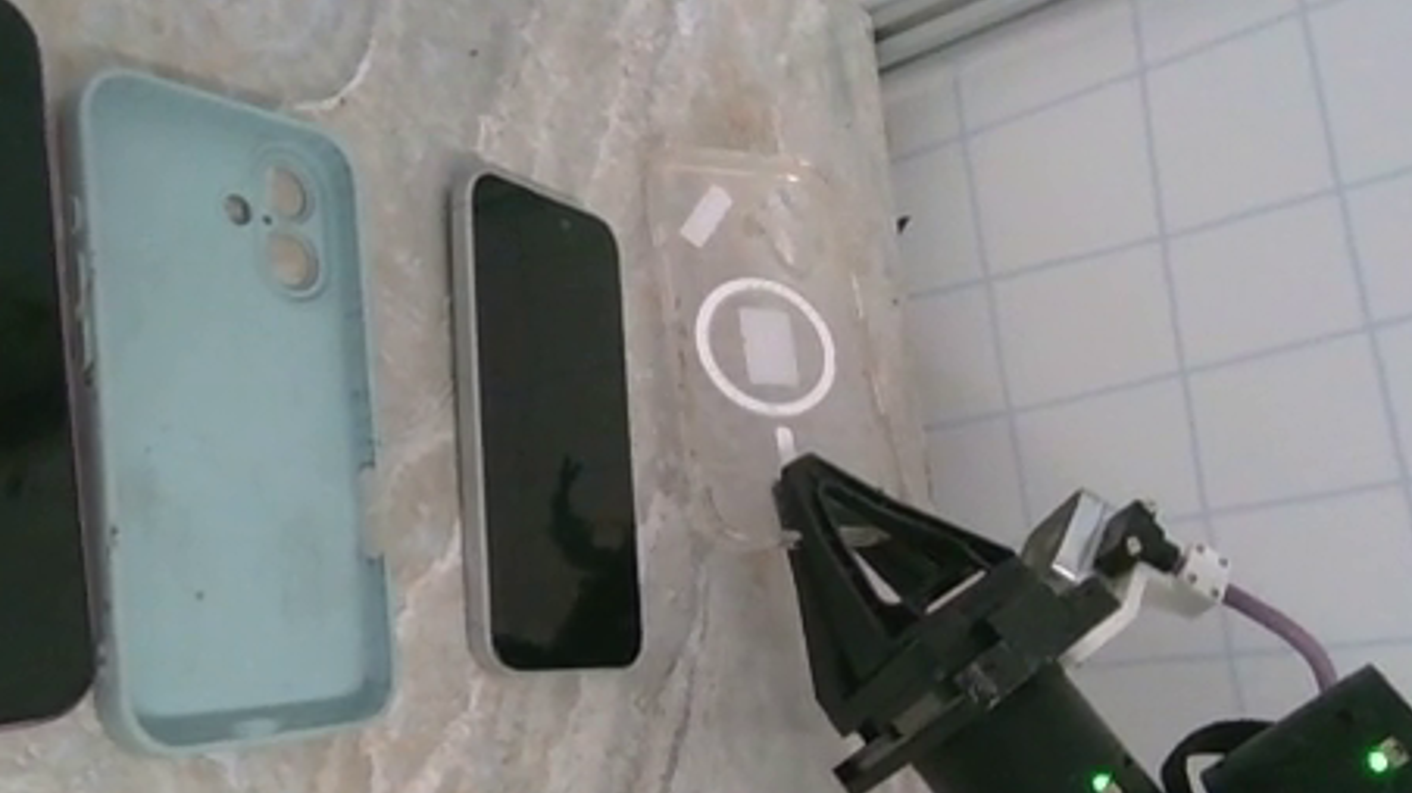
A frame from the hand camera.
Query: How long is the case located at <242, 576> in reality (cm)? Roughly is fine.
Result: ~15 cm
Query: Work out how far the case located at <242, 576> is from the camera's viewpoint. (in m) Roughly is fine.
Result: ~0.28 m
